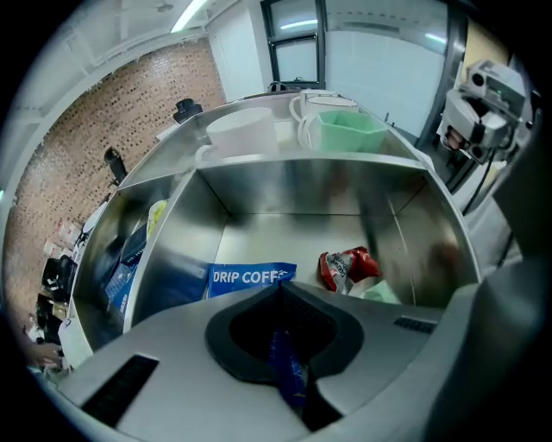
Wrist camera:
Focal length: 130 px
> The spot at pixel (251, 246) — depth (inches)? Return JSON.
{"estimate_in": 5.5}
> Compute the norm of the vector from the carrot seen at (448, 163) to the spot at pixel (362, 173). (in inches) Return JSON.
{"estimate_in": null}
